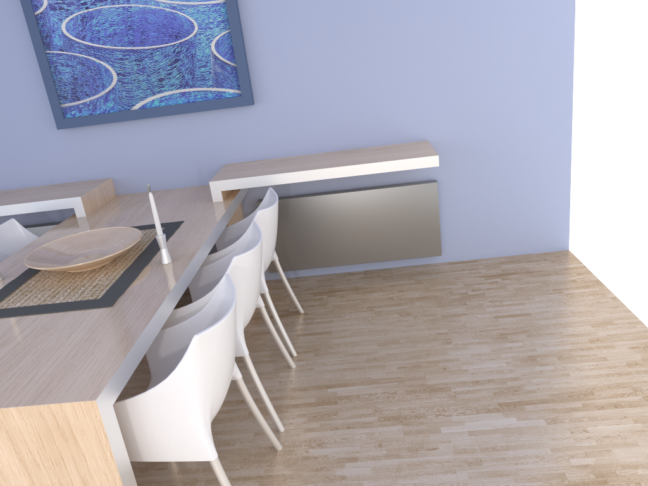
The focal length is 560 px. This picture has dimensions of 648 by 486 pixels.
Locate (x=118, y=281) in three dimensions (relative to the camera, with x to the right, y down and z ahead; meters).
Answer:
(-0.82, 0.16, 2.24)

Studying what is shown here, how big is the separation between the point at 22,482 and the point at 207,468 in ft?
2.55

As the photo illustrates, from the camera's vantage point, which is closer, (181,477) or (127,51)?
(181,477)

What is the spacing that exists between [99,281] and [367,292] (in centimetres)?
172

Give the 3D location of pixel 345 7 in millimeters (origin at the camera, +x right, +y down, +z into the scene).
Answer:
(127, -1374, 3270)

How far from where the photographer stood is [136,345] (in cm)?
175

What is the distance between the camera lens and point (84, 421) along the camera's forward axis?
1.49 m

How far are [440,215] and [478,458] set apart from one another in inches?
74.5

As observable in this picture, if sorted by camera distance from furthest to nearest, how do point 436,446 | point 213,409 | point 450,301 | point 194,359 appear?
point 450,301 → point 436,446 → point 213,409 → point 194,359

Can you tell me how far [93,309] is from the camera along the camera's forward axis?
2.02m

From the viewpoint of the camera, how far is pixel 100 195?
350cm

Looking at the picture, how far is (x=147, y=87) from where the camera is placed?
11.2 ft

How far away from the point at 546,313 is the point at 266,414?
1.58 metres

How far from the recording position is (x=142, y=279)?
224 cm

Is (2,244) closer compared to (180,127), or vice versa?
(2,244)

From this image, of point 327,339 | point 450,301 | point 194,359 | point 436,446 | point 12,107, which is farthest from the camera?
point 12,107

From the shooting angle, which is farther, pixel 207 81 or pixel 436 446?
pixel 207 81

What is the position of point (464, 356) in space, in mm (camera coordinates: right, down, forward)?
(682, 550, 2717)

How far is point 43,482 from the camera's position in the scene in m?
1.57

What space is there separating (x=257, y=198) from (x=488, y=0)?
1828mm

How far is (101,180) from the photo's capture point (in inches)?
143

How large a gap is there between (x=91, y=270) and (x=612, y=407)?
7.31ft

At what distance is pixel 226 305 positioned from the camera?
78.3 inches
